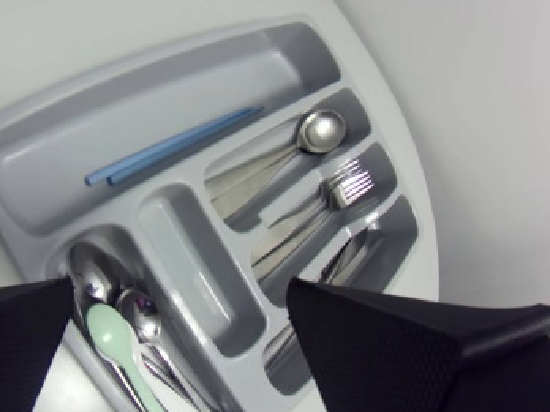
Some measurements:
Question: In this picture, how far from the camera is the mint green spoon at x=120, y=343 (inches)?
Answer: 7.6 inches

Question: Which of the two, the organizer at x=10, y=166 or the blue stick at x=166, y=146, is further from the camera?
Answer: The blue stick

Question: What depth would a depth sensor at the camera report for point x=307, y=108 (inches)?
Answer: 12.5 inches

